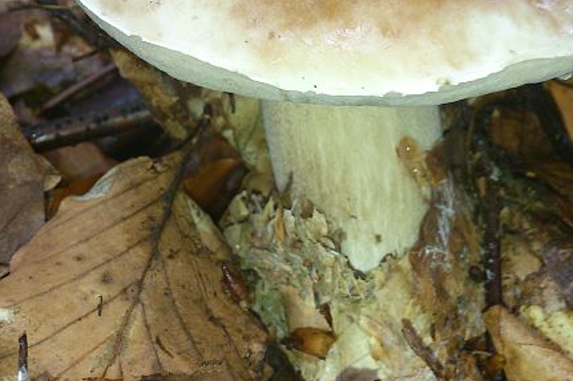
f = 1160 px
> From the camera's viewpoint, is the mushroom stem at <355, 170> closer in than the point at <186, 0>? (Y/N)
N
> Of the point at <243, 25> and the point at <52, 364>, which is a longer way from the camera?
The point at <52, 364>, I'd say.
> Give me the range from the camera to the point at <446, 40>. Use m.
Roughly 0.210 metres.
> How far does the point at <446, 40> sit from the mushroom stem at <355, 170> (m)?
approx 0.067 metres
